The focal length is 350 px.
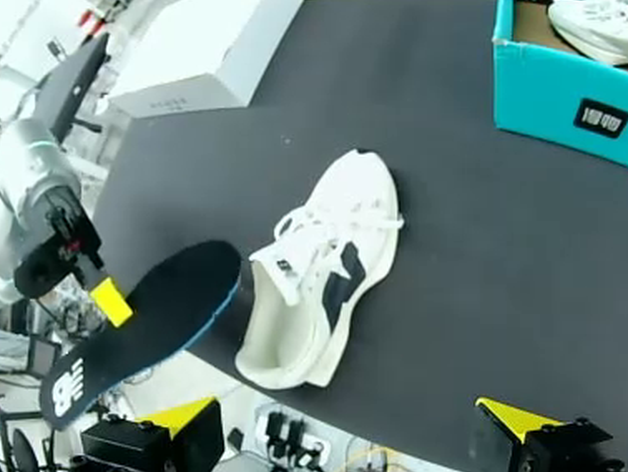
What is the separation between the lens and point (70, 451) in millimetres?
1832

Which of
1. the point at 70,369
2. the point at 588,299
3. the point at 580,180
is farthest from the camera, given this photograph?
the point at 580,180

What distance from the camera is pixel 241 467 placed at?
3.204ft

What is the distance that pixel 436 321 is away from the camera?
366mm

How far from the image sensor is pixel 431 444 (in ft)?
1.081

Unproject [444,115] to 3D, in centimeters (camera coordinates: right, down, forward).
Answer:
(16.7, -16.4, 42.6)

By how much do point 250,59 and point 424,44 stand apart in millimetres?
289

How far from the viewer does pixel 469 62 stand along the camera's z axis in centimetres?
43.2

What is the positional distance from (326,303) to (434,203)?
179 mm

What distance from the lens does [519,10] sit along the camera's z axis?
0.410m

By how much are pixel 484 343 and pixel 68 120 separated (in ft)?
5.654

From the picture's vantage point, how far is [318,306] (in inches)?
13.12

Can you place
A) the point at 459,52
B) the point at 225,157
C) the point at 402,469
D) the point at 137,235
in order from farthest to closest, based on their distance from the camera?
the point at 402,469, the point at 137,235, the point at 225,157, the point at 459,52

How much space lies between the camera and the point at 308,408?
15.85 inches

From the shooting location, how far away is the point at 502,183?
37.2cm

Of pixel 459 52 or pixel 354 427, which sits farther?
pixel 459 52

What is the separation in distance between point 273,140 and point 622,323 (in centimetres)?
53.8

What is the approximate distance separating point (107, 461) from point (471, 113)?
1.587ft

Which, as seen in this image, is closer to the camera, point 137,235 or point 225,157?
point 225,157

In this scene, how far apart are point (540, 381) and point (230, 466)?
1058 mm

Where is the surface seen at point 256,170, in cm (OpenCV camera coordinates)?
(-8.9, -10.2, 53.2)

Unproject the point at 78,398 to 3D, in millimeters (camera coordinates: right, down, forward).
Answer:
(-219, 135, 242)

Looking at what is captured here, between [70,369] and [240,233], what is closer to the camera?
[70,369]
